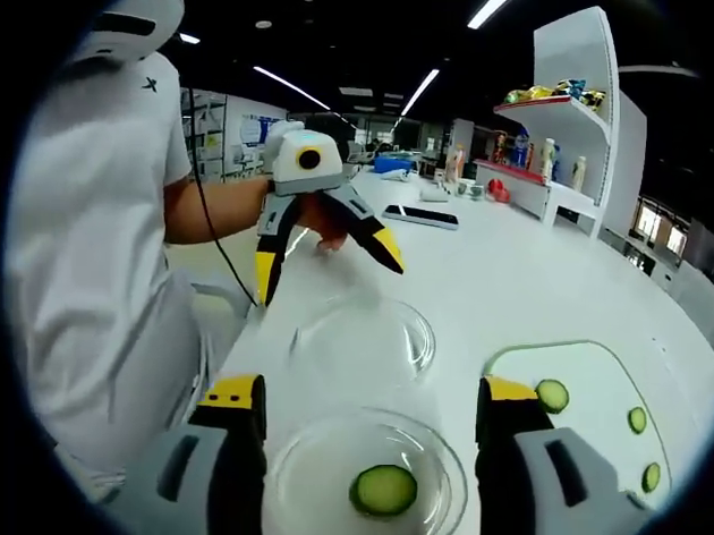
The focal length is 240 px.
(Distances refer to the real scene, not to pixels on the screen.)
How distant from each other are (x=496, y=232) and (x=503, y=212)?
310 mm

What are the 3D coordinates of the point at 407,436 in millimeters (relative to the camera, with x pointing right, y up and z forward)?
(29, -102, 115)

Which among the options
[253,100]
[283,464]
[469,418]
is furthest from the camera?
[253,100]

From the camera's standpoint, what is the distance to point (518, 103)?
0.765 metres

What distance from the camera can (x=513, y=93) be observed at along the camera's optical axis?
843 mm

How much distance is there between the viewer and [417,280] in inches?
10.86

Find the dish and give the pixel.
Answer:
[365,481]

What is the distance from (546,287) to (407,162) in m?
1.040

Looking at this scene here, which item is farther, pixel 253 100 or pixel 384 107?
pixel 384 107

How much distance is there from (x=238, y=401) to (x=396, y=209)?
1.622 feet

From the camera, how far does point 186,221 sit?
0.291 metres

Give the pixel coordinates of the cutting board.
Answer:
(592, 396)

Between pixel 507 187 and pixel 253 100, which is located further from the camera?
pixel 253 100

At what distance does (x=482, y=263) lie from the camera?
0.327 metres

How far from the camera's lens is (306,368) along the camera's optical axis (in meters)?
0.160

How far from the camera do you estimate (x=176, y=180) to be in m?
0.272

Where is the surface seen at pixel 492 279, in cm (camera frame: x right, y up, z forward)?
(18.2, -1.6, 28.6)

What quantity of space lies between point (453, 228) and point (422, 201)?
236mm

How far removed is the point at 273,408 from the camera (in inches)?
5.03
